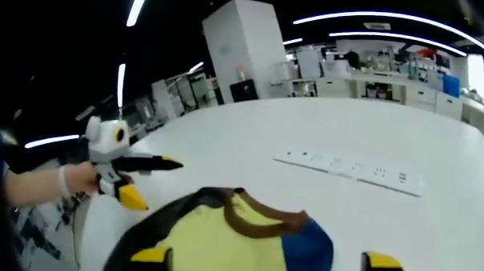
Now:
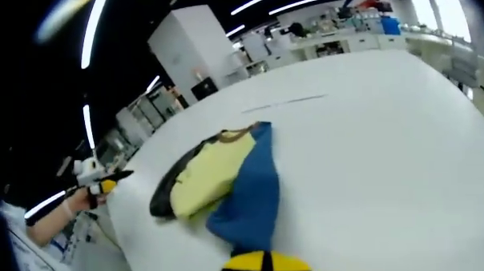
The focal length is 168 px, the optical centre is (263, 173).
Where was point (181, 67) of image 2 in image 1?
[227, 60]
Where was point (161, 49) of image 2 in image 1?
[213, 35]
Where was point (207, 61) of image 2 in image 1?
[255, 62]
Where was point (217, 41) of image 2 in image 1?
[271, 46]
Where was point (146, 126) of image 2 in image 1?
[177, 105]
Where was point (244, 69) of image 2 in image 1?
[290, 84]
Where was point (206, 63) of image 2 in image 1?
[252, 64]
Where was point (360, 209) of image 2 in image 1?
out of view
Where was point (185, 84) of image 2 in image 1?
[226, 78]
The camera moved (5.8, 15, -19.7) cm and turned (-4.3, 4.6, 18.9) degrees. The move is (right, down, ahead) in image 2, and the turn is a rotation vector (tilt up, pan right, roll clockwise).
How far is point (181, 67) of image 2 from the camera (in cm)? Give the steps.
Same point in image 1: (227, 60)
Lens distortion: too large to triangulate
Depth by eye ≈ 246.3 cm
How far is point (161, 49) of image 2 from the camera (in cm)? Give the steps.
Same point in image 1: (213, 35)
Lens distortion: too large to triangulate
Depth by eye ≈ 220.8 cm
